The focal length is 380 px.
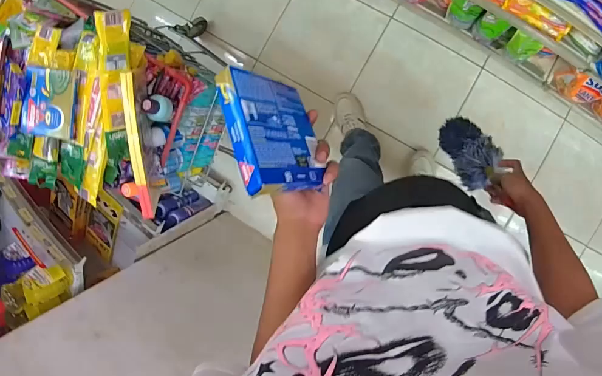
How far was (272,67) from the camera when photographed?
141.5 centimetres

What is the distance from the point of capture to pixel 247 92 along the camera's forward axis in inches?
15.38

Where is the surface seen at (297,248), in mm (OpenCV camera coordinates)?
(-6, 74, 461)

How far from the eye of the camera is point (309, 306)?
0.363m

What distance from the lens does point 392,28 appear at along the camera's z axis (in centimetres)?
126.4

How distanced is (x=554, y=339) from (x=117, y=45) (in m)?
0.758

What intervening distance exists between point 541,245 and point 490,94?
90.6 centimetres

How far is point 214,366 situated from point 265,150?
24.5cm

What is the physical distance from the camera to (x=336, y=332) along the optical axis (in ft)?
1.054

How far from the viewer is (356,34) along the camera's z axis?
1303 millimetres

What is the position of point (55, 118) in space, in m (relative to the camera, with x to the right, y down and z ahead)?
(-0.514, -0.112, 0.643)

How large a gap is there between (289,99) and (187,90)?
1.249 ft

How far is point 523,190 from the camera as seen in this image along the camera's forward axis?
554 mm

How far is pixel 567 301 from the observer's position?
34.7 cm

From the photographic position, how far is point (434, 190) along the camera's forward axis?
19.04 inches

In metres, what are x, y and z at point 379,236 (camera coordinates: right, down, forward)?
(0.097, 0.063, 0.467)
